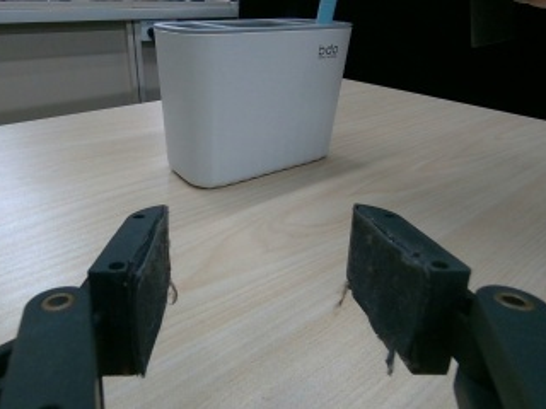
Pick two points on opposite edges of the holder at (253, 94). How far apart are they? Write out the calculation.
Real span ≈ 14.2 cm
Edge pixels: (162, 108), (340, 84)
Span in the image = √((340 − 162)² + (108 − 84)²) = 180 px
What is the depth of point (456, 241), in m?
0.23
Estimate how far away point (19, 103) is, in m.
1.39
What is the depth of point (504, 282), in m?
0.20
